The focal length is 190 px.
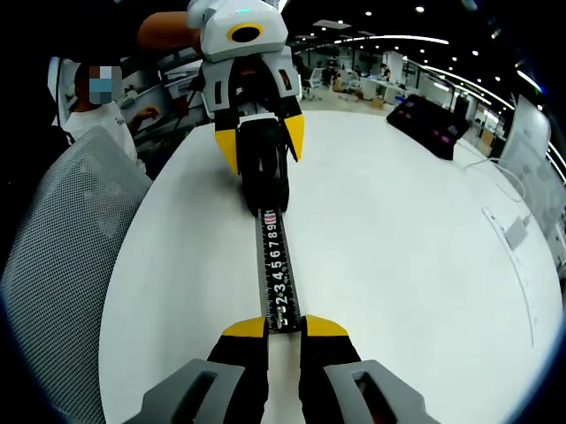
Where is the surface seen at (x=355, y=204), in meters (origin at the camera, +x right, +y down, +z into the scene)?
(0.079, -0.023, 0.200)

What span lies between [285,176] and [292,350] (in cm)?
15.2

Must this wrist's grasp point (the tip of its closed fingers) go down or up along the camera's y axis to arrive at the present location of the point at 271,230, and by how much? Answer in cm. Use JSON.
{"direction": "up", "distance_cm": 5.7}

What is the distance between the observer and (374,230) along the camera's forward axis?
17.3 centimetres

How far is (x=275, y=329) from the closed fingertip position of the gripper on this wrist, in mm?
19

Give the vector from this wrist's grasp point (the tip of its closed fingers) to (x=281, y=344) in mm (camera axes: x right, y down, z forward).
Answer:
(-6, 23, -11)

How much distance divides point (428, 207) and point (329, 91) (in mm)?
4870

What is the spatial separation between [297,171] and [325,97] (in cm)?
410.6

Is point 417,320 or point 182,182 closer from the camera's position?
point 417,320

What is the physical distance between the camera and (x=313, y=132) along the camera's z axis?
34.9 centimetres

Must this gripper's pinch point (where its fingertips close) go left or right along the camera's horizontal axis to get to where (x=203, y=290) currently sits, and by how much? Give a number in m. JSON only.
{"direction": "left", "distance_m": 0.075}

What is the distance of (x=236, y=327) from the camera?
0.281ft

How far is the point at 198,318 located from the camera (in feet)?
0.423

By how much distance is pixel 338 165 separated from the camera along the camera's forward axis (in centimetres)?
25.9

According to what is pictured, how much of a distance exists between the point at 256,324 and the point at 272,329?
0.028 metres

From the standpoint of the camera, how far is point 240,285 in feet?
0.488

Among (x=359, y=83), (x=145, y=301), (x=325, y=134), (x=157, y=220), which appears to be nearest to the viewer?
(x=145, y=301)

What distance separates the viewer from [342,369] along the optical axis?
0.160 ft

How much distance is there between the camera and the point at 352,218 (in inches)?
7.38

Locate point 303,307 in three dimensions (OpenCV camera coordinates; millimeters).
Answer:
(15, 63, 132)

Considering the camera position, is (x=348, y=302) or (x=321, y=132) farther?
(x=321, y=132)

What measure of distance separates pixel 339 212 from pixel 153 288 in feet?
0.686

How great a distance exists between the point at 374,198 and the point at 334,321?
0.491 ft

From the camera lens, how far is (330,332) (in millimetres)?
80

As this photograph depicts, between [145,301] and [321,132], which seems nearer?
[145,301]

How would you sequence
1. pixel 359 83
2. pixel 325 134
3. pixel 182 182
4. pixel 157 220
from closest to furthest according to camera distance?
pixel 157 220, pixel 182 182, pixel 325 134, pixel 359 83

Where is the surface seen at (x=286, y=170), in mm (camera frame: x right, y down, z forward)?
(1, -53, 178)
